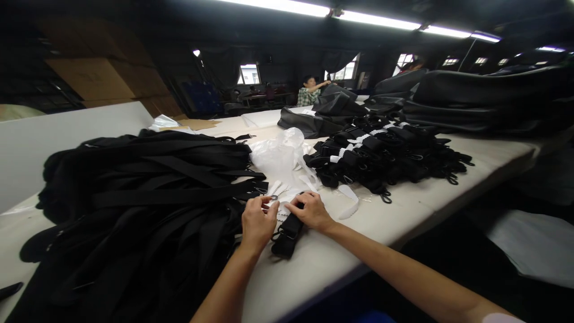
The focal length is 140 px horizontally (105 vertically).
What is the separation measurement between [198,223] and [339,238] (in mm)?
287

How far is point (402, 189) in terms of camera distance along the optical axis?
455mm

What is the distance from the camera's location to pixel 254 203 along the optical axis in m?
0.306

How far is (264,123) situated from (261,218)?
111.5 cm

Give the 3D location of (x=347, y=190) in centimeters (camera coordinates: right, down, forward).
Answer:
(18.7, 12.7, 44.1)

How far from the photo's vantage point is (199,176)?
35.5cm

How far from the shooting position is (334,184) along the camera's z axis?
1.493ft

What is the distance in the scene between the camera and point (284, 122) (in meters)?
1.097

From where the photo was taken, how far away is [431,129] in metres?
0.472

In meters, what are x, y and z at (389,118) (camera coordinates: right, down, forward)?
(0.398, -0.218, 0.548)

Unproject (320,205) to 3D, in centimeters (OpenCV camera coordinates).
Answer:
(7.5, 13.9, 32.3)

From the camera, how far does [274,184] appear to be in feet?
1.626

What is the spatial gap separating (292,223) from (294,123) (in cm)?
85.0

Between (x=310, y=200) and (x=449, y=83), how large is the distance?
3.635 ft

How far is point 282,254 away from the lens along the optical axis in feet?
0.927

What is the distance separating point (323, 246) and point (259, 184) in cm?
27.2

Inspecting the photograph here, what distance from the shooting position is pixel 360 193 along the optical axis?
1.435 feet

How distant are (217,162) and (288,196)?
0.915 ft
